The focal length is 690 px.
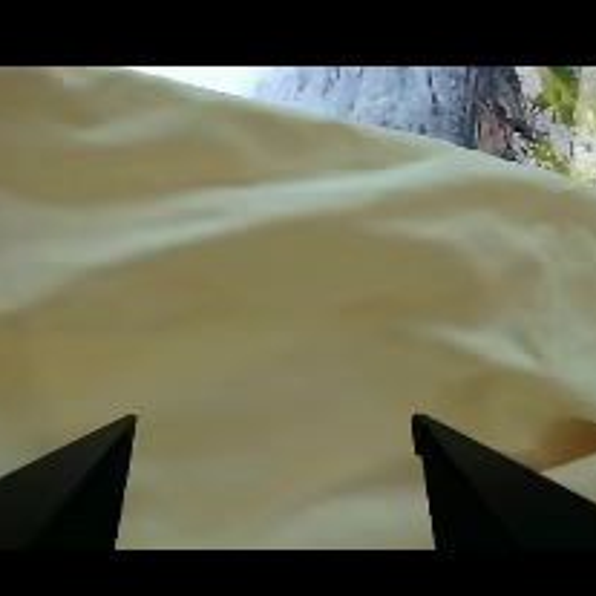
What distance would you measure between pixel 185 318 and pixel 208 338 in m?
0.014

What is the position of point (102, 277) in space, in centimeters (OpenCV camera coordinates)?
(-8.4, -0.9, 29.3)

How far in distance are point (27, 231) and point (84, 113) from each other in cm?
5.8

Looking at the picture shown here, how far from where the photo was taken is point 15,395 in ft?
0.918

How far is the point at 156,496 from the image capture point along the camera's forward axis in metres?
0.285

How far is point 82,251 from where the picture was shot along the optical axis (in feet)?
0.969

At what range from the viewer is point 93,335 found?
29.3 cm

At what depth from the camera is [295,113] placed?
1.102 ft

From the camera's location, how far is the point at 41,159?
0.301m

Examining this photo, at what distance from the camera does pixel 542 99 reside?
0.395m

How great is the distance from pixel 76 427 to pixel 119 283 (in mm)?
63

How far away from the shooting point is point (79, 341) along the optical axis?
29.0 cm

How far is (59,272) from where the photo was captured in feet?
0.948

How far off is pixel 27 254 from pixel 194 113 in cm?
9.8

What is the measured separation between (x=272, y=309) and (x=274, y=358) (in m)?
0.023

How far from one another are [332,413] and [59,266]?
0.137 meters

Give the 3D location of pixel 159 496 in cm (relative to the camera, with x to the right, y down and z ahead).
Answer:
(-5.8, 8.3, 28.6)

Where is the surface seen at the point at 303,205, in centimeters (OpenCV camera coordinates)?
(0.3, -4.3, 32.4)
